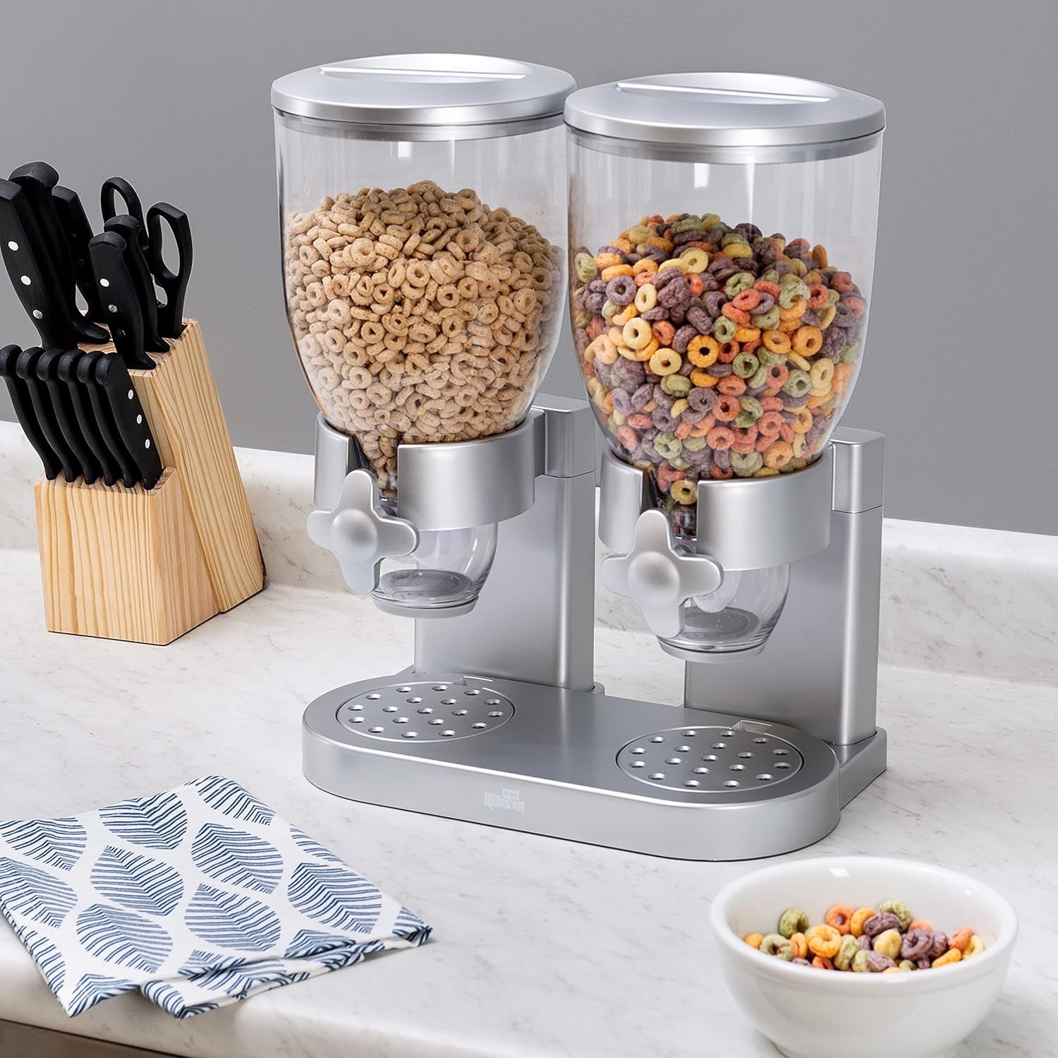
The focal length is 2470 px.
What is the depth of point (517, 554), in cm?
135.5
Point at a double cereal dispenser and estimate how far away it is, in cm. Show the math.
Location: (520, 467)
Edge pixels: (526, 68), (666, 855)
Apparent span = √((666 - 526)² + (855 - 68)²) = 799 px
Physical span ≈ 39.5 cm
Distance from the camera = focal length · physical span / apparent span = 2470 · 39.5 / 799 = 122.1 cm
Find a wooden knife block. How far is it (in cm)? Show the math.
Location: (158, 526)
Edge pixels: (107, 637), (199, 329)
Apparent span = √((199 - 107)² + (637 - 329)²) = 321 px
Physical span ≈ 19.8 cm
Distance from the camera = focal length · physical span / apparent span = 2470 · 19.8 / 321 = 152.4 cm
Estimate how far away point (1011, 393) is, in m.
1.471
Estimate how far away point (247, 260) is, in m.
1.642
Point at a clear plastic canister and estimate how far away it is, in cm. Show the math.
Location: (721, 281)
Edge pixels: (721, 73), (721, 649)
Apparent span = 649 - 73 = 576 px
Physical span ≈ 26.9 cm
Distance from the camera = focal length · physical span / apparent span = 2470 · 26.9 / 576 = 115.4 cm
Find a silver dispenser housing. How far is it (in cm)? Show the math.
Location: (539, 655)
Edge pixels: (315, 537), (874, 685)
Apparent span = √((874 - 315)² + (685 - 537)²) = 578 px
Physical span ≈ 30.1 cm
Distance from the camera = focal length · physical span / apparent span = 2470 · 30.1 / 578 = 128.6 cm
